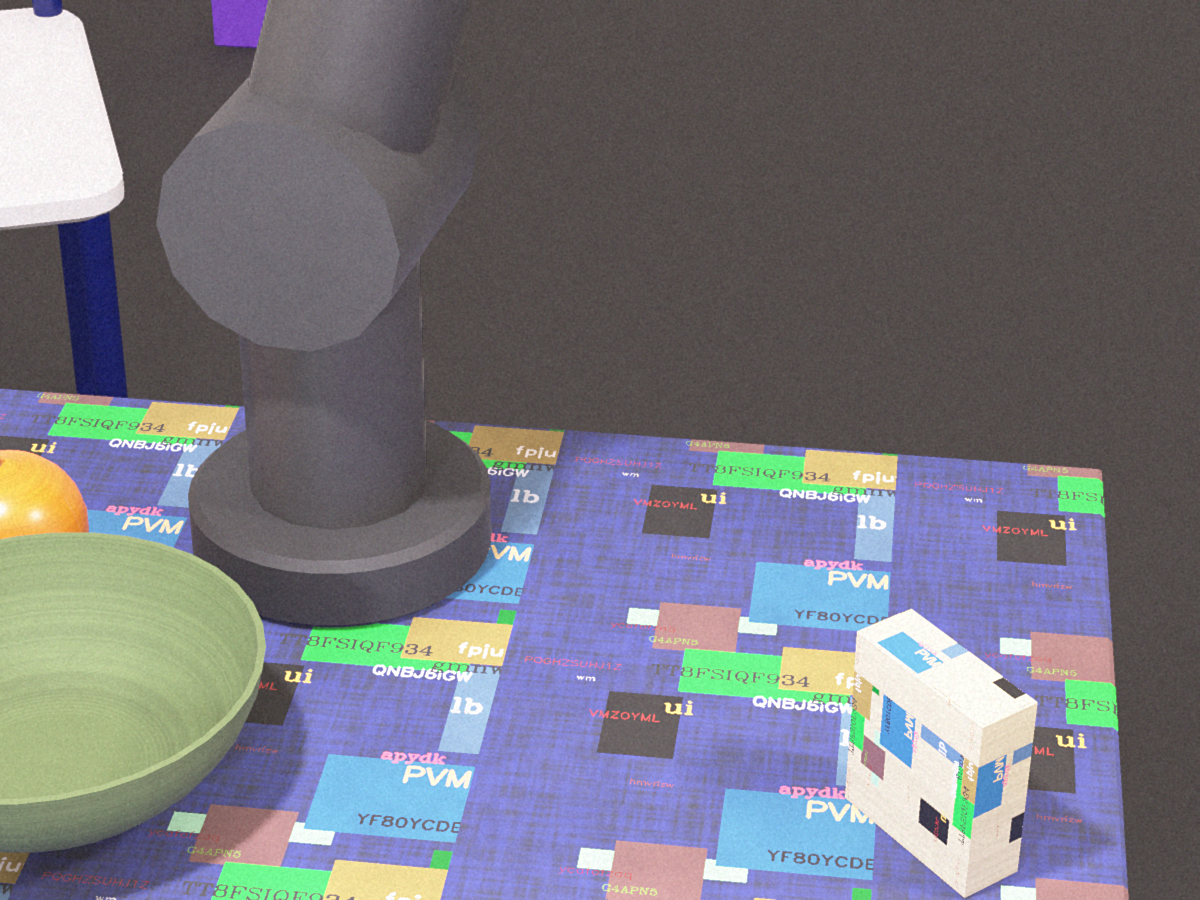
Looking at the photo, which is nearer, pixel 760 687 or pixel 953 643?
pixel 953 643

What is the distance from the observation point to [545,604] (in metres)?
1.162

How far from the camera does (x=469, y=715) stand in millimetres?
1095

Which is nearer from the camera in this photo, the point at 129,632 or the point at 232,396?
the point at 129,632

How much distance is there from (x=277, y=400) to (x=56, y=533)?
4.23 inches

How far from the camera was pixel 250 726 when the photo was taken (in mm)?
1087

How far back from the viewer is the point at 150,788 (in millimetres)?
975

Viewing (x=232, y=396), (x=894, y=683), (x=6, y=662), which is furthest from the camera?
(x=232, y=396)

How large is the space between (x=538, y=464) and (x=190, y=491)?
17.4 centimetres

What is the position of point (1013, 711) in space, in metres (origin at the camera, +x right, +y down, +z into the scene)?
(0.151, 0.095, 0.965)

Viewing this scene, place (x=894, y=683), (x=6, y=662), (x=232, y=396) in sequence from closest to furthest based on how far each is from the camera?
1. (x=894, y=683)
2. (x=6, y=662)
3. (x=232, y=396)

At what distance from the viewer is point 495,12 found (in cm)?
374.1

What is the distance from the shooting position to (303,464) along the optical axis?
1133 mm

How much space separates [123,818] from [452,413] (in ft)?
6.038

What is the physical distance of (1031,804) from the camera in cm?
104.9

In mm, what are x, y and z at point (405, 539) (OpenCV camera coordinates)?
(-84, 39, 1142)

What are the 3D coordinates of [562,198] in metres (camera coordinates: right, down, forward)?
(-0.046, -0.309, 3.246)

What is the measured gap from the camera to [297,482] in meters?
1.139

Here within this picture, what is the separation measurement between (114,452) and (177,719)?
22.8 centimetres

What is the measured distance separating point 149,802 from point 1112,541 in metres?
1.767

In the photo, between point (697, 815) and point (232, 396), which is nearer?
point (697, 815)

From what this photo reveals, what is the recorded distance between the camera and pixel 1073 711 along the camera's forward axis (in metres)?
1.100

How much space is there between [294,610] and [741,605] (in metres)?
0.195
